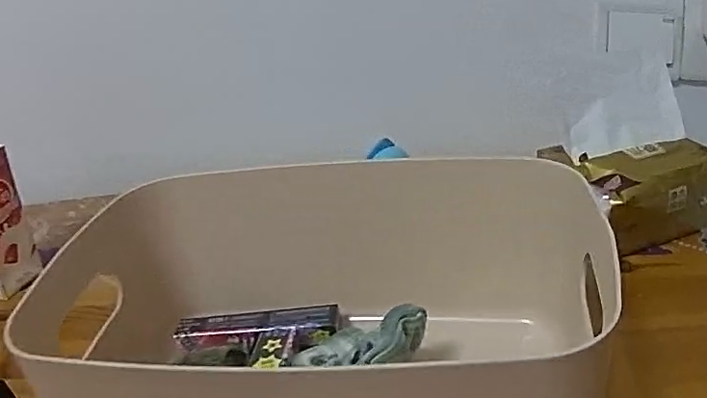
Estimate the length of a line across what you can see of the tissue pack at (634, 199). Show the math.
Actual span ≈ 8.5 cm
Edge pixels: (631, 147), (637, 251)
Span in pixels = √((637 - 631)² + (251 - 147)²) = 104 px
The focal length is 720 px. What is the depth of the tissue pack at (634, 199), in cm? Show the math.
Distance from the camera = focal length · actual span / span in pixels = 720 · 8.5 / 104 = 58.8 cm
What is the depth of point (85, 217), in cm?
70.6
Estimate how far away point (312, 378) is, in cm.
27.4
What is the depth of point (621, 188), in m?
0.536
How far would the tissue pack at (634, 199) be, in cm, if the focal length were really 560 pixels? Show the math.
Distance from the camera = focal length · actual span / span in pixels = 560 · 8.5 / 104 = 45.8 cm
